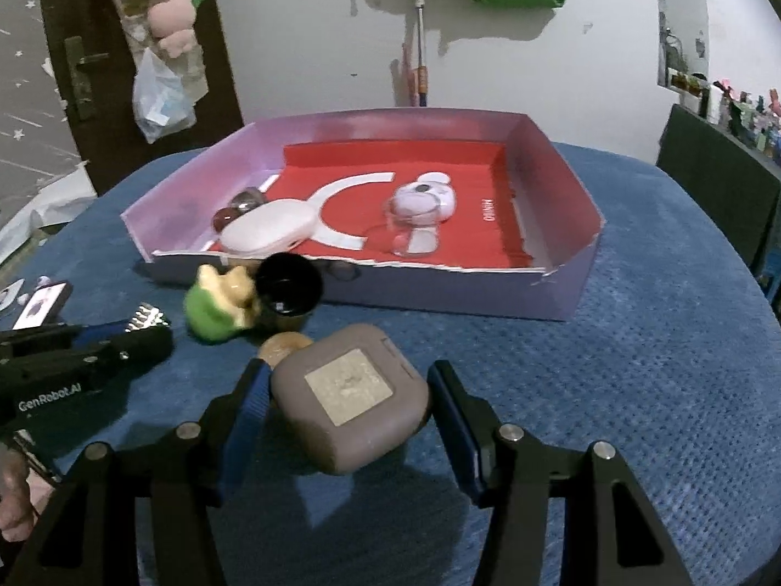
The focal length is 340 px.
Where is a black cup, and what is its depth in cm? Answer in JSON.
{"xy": [287, 279], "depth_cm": 17.9}
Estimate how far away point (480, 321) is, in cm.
18.2
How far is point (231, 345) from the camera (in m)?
0.195
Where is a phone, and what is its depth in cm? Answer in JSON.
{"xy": [62, 289], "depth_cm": 26.3}
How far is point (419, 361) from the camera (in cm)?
16.9
